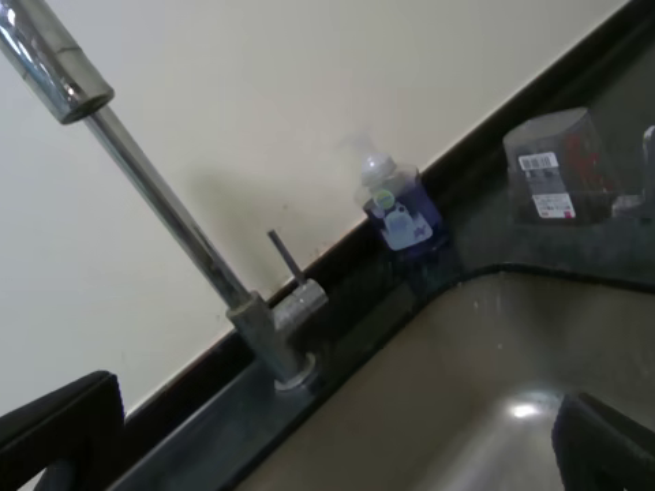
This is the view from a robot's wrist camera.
Depth reading at pixel (284, 326)?
373mm

Under 240mm from the camera, pixel (371, 175)?
No

How far back from the lens is pixel (41, 119)?
378mm

Estimate depth: pixel (239, 351).
433mm

Which of these is closer to the viewer: pixel (229, 336) or pixel (530, 310)?
Pixel (530, 310)

